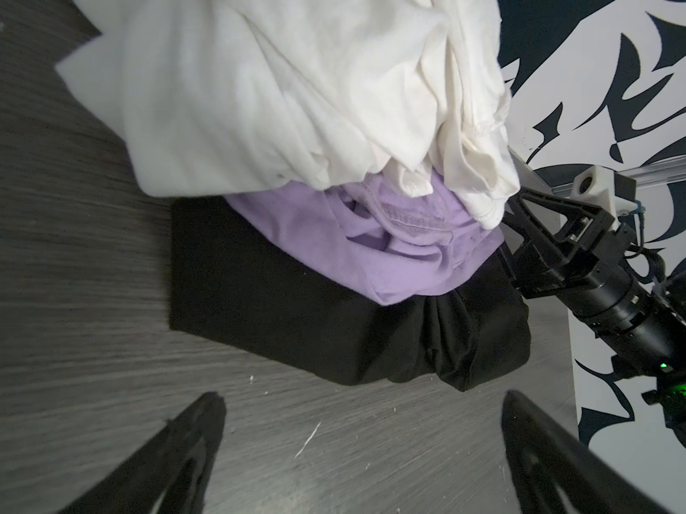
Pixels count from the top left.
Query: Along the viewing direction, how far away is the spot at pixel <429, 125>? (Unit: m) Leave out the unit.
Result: 0.133
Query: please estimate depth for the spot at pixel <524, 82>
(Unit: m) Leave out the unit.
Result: 0.396
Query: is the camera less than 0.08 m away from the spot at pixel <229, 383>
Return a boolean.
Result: False
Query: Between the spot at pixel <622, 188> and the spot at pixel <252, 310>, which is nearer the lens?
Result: spot at pixel <252, 310>
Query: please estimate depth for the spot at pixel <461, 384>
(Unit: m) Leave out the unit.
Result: 0.271
